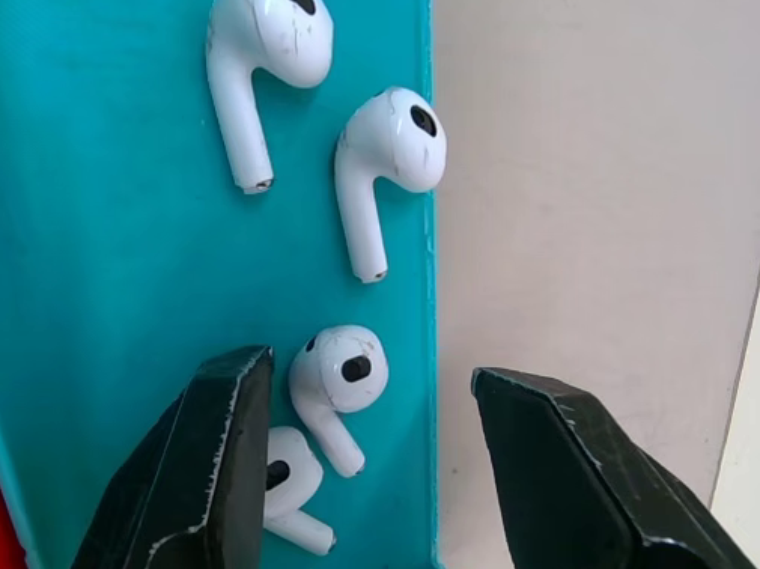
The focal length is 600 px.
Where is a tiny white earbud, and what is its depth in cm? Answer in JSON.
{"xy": [395, 139], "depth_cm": 9.4}
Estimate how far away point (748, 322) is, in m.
0.176
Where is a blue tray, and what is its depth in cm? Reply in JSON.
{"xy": [101, 256], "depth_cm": 9.1}
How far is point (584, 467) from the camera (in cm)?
6.8
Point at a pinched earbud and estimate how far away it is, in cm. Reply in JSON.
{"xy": [337, 375], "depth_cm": 10.6}
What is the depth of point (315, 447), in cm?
12.0
